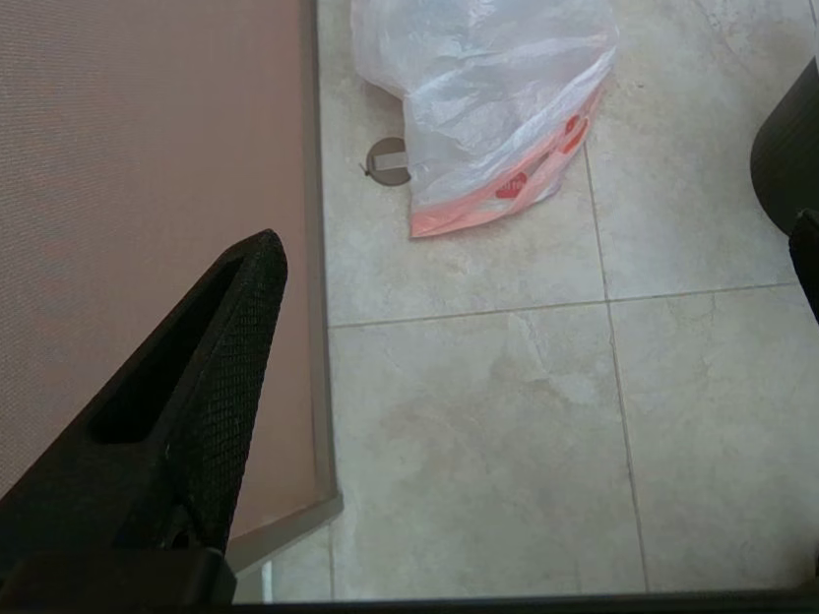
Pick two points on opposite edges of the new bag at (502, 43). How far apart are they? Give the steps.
True size ~ 26.5 cm
Edges: (374, 84), (611, 9)
Size in pixels = sqrt((611 - 374)**2 + (84 - 9)**2) = 249 px
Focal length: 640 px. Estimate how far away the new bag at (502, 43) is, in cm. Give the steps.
Distance = focal length * true size / size in pixels = 640 * 26.5 / 249 = 68.1 cm
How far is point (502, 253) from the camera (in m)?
0.696
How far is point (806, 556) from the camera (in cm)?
62.3
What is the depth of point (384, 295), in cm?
67.5
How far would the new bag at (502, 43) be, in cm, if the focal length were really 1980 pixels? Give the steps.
Distance = focal length * true size / size in pixels = 1980 * 26.5 / 249 = 210.7 cm
